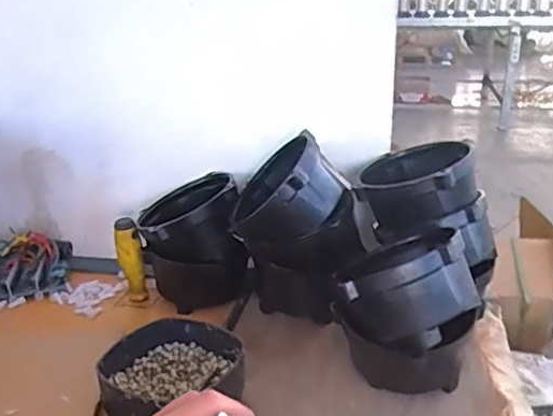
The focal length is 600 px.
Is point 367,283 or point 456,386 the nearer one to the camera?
point 367,283

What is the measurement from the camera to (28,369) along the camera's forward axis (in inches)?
23.87

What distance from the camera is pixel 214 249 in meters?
0.69

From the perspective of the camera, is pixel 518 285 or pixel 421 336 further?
pixel 518 285

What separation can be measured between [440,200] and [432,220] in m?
0.02

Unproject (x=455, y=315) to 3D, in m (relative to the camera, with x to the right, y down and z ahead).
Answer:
(0.157, 0.094, 0.528)

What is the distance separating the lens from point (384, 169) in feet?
2.44

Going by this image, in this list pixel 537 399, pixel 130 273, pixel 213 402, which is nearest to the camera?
pixel 213 402

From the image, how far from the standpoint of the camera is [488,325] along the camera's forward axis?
27.06 inches

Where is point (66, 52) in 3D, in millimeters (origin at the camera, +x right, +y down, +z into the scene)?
(-345, -255, 992)

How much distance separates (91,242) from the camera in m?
0.90

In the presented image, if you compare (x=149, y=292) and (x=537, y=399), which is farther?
(x=537, y=399)

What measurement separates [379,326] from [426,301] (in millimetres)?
49

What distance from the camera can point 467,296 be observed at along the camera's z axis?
542mm

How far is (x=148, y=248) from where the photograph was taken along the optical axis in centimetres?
73.4

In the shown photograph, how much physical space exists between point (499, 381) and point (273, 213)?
27.9 centimetres

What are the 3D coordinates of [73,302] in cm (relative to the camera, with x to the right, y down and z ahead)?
(-25.4, 11.8, 75.8)

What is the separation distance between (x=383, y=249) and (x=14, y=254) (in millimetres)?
504

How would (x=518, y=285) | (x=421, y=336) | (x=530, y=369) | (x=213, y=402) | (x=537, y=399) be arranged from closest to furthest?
(x=213, y=402) → (x=421, y=336) → (x=537, y=399) → (x=530, y=369) → (x=518, y=285)

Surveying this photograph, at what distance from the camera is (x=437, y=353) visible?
21.18 inches

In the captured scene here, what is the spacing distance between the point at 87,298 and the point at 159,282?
9.4 cm

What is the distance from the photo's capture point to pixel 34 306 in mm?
754

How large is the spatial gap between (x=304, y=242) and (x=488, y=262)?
20.3 cm
